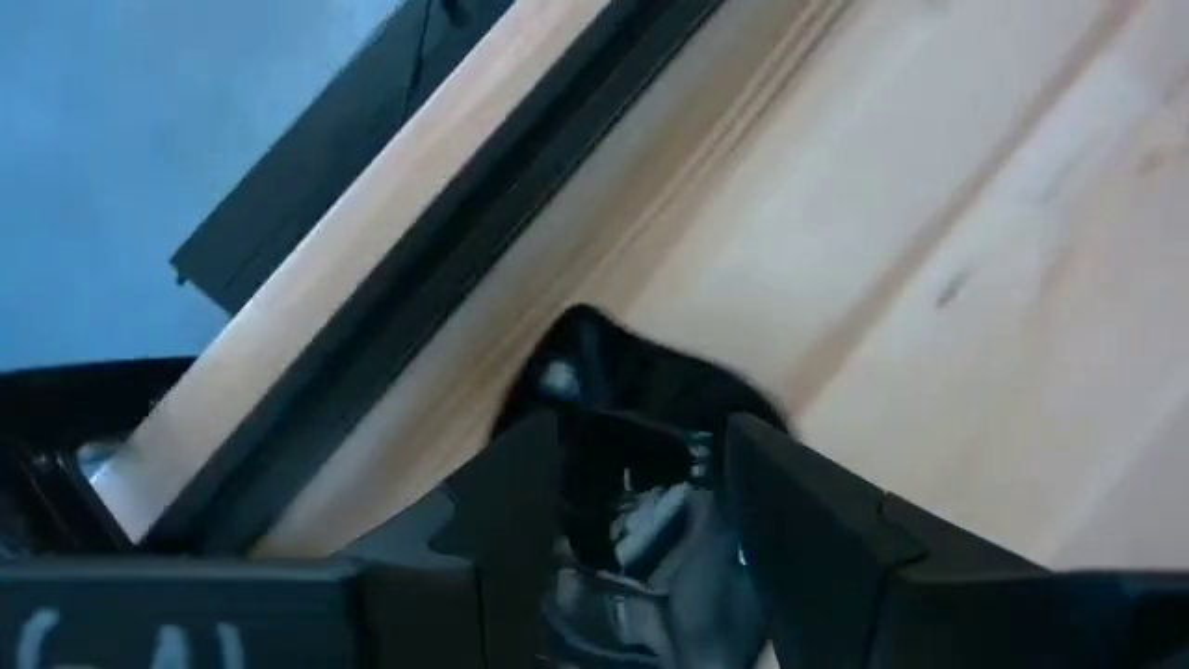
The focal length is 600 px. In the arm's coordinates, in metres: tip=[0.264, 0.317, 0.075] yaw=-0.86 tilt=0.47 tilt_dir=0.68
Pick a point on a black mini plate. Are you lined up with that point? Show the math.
Black mini plate: pixel (632, 380)
Going straight down, the gripper lands at: (635, 434)
Error right in the image ≈ -0.001 m
Error up in the image ≈ 0.014 m
Image right, in the arm's axes = (cos(yaw), sin(yaw)) = (cos(-0.86), sin(-0.86)) = (0.652, -0.758)
Image up, in the arm's axes = (-sin(yaw), cos(yaw)) = (0.758, 0.652)
Move = error right × image right + error up × image up = -0.001 × (0.652, -0.758) + 0.014 × (0.758, 0.652) = (0.010, 0.010) m
New position = tip + move = (0.264, 0.317) + (0.010, 0.010) = (0.274, 0.327) m
Distance to move = √(0.010² + 0.010²) = 0.014 m
Lined up (within 0.02 m)? 0.014 < 0.02, so yes
